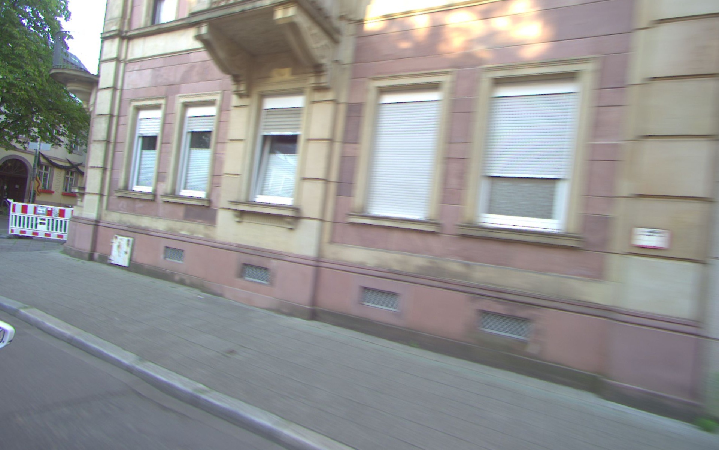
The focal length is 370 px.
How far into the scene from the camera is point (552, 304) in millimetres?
4266

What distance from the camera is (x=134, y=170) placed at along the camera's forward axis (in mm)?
8539

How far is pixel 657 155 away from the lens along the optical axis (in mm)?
3881

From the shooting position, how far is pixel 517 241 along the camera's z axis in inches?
179

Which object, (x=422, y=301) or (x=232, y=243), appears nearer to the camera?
(x=422, y=301)

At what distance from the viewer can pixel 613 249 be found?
4.10 meters

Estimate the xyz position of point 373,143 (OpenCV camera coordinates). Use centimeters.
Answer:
(18, -134, 562)

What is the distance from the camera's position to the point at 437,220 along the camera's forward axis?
16.4 ft

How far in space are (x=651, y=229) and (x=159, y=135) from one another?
8595mm

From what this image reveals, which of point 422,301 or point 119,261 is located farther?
point 119,261

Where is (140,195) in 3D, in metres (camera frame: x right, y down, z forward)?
(-4.77, -0.82, 7.97)

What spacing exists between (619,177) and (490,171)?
1.41m

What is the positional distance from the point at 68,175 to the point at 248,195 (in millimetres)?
35321

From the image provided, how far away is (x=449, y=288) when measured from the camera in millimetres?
4810

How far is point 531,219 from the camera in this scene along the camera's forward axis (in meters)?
4.72

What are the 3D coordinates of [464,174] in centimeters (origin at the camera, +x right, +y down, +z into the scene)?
(138, -78, 493)

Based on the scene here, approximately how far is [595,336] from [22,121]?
3181 centimetres

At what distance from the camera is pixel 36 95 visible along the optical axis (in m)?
20.3

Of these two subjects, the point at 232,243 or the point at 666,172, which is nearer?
the point at 666,172

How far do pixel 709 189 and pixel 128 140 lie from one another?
33.1ft

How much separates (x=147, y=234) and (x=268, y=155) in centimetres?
325

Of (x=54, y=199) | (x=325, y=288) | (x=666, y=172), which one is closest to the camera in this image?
(x=666, y=172)

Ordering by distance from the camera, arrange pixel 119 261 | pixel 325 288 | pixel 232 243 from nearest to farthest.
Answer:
1. pixel 325 288
2. pixel 232 243
3. pixel 119 261
